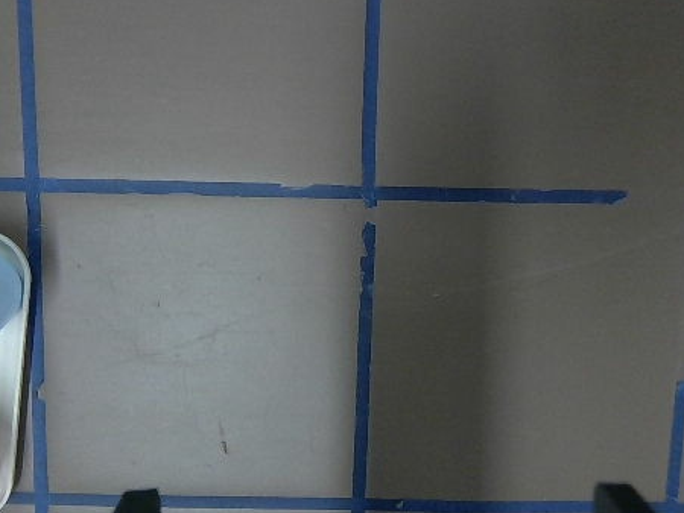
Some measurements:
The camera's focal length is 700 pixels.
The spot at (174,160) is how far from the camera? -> That's 496 mm.
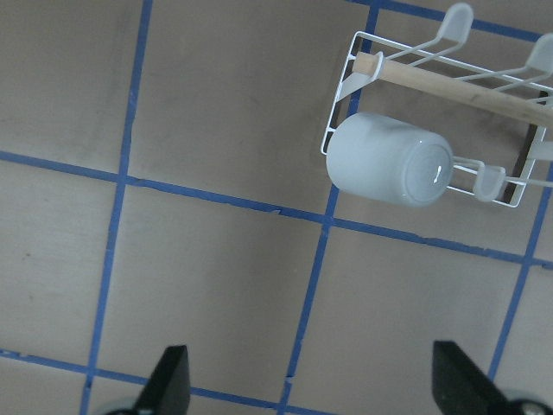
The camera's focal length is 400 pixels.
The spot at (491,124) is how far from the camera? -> That's 444 mm.
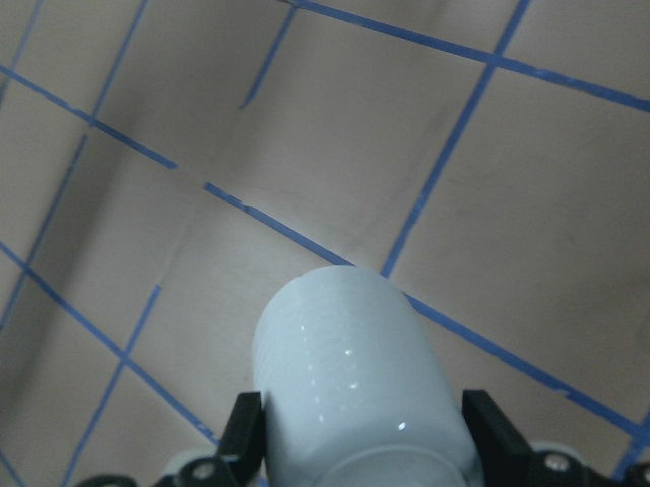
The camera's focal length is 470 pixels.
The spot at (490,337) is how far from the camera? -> That's 411 mm.
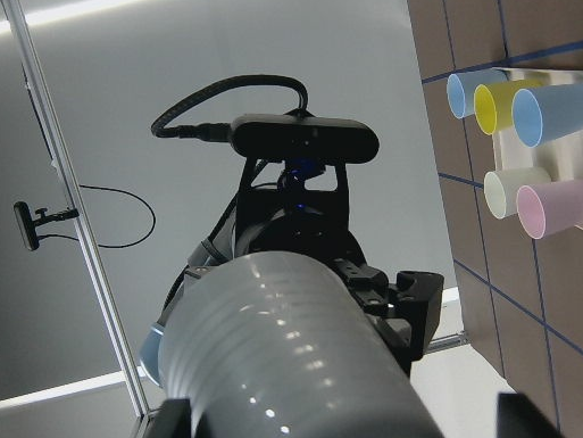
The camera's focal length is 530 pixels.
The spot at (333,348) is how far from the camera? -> That's 139 mm.
